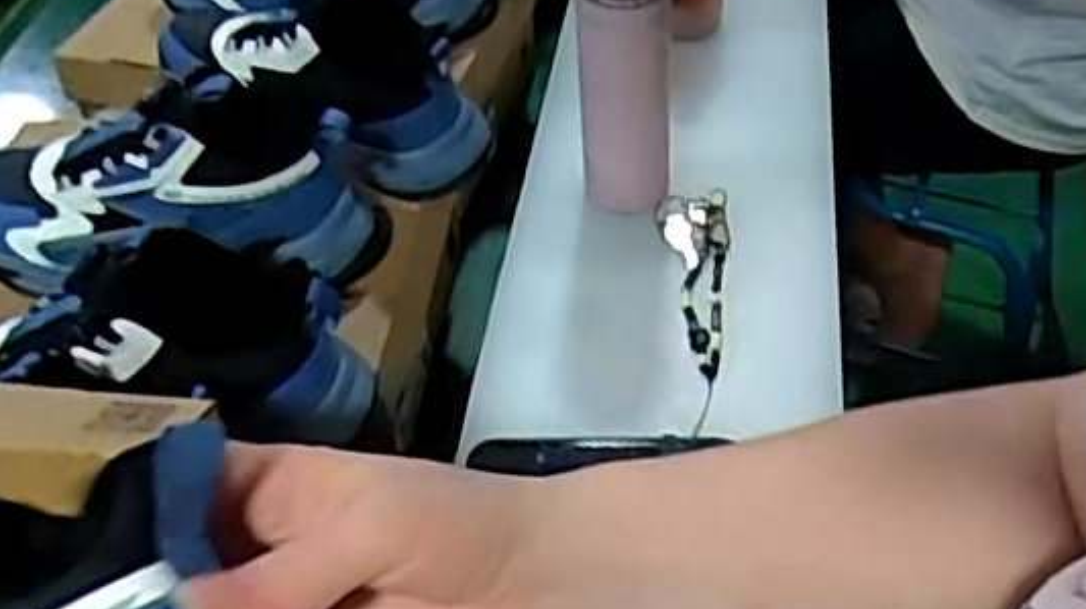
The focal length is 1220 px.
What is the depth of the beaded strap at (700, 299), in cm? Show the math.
Edges: (668, 196), (703, 437)
Physical span: about 17.0 cm
Apparent span = sqrt((703 - 668)^2 + (437 - 196)^2) = 244 px
Distance = focal length * physical span / apparent span = 1220 * 17.0 / 244 = 85.0 cm
